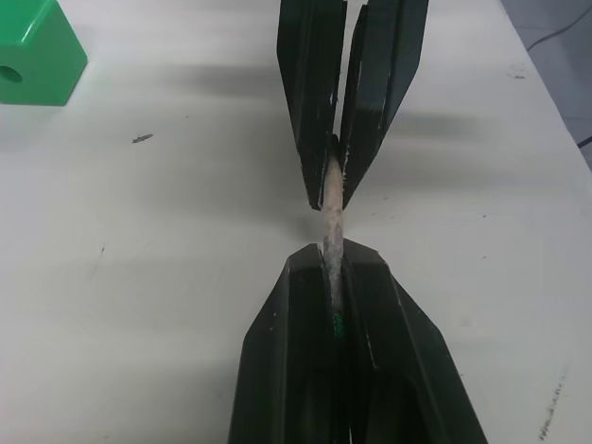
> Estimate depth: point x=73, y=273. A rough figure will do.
Around 11 cm.
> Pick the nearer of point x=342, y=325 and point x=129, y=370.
It looks like point x=342, y=325 is nearer.
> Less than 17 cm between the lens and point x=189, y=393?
yep
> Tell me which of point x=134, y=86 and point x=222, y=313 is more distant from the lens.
My answer is point x=134, y=86.
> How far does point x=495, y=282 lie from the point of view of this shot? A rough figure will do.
Estimated at 11 cm.
